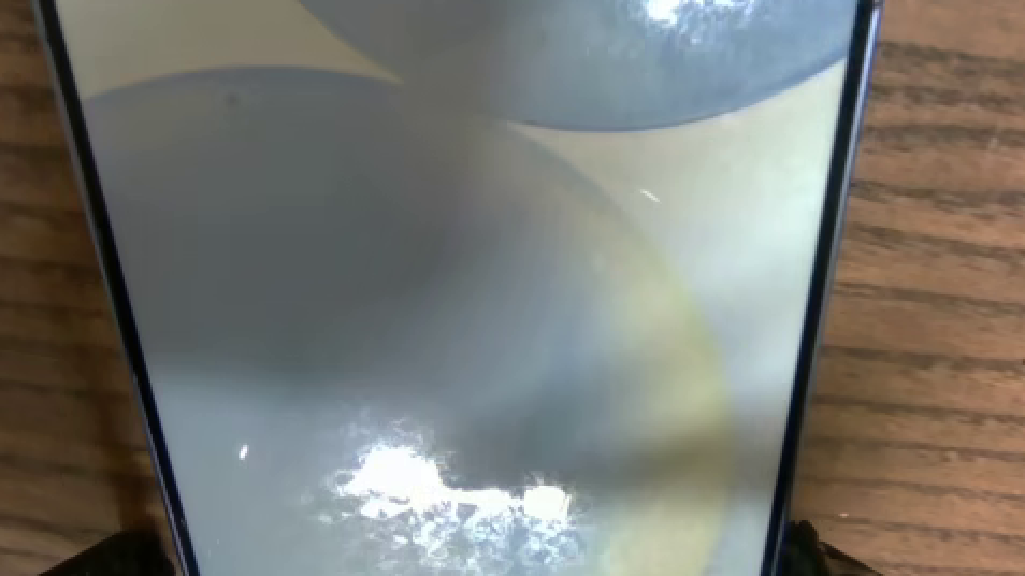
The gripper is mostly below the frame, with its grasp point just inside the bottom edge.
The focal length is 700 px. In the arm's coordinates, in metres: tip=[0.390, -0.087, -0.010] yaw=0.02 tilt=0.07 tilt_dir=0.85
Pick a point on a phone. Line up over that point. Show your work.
Phone: pixel (465, 153)
Going straight down, the gripper lands at: (468, 570)
Offset right in the picture: about -0.001 m
Offset up in the picture: about 0.056 m
Picture right, in the arm's axes = (cos(yaw), sin(yaw)) = (cos(0.02), sin(0.02)) = (1.000, 0.020)
Picture up, in the arm's axes = (-sin(yaw), cos(yaw)) = (-0.020, 1.000)
Move = offset right * picture right + offset up * picture up = -0.001 * (1.000, 0.020) + 0.056 * (-0.020, 1.000) = (-0.002, 0.056) m
Target = tip + move = (0.390, -0.087) + (-0.002, 0.056) = (0.388, -0.031) m
Distance to move = sqrt((-0.002)^2 + 0.056^2) = 0.056 m
Already lined up (within 0.02 m)? 0.056 >= 0.02, so no
